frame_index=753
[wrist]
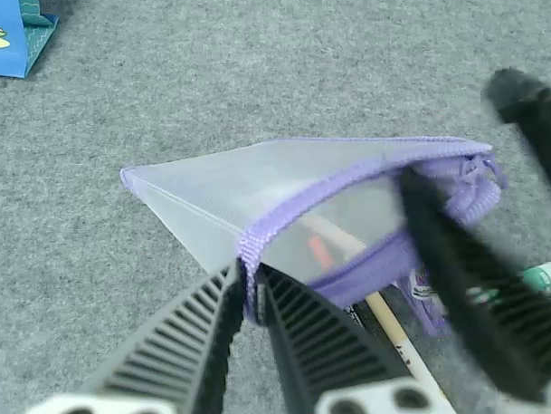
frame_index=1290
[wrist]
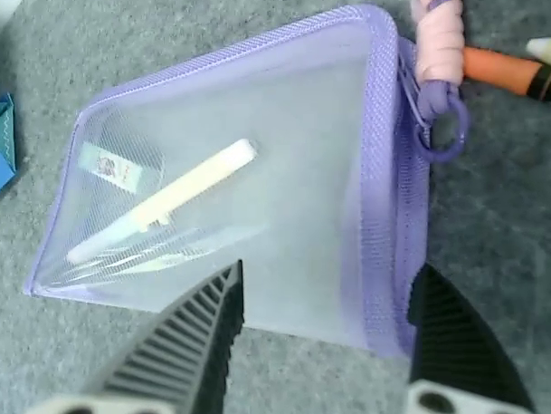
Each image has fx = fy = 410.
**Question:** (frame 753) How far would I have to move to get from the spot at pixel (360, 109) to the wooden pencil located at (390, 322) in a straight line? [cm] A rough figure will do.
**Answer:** 19 centimeters

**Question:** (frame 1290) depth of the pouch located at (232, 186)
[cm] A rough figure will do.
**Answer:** 20 centimeters

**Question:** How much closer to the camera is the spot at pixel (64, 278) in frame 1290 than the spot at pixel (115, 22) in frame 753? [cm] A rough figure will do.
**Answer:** 13 centimeters

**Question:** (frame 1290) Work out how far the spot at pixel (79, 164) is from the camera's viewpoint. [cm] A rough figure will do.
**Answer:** 28 centimeters

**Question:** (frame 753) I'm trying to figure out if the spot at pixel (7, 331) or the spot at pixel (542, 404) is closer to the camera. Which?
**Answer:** the spot at pixel (542, 404)

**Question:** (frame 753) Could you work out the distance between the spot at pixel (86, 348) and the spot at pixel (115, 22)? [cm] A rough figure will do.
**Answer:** 31 centimeters

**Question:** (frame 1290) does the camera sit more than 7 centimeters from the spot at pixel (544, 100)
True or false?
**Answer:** true

